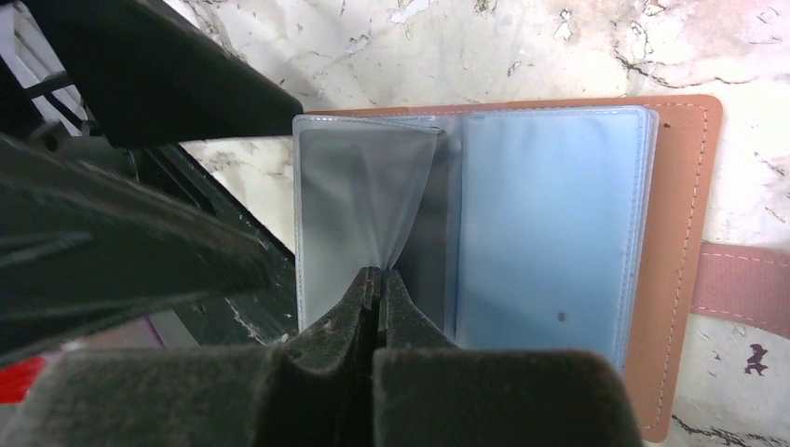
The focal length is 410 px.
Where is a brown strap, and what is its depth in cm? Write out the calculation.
Location: (742, 289)
Edge pixels: (740, 322), (753, 248)
Span in pixels = √((753 − 740)² + (322 − 248)²) = 75 px
Physical span ≈ 2.2 cm
Depth = focal length × physical span ÷ span in pixels = 410 × 2.2 ÷ 75 = 12.0 cm
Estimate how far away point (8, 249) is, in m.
0.078
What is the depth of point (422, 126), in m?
0.153
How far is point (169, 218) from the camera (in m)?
0.083
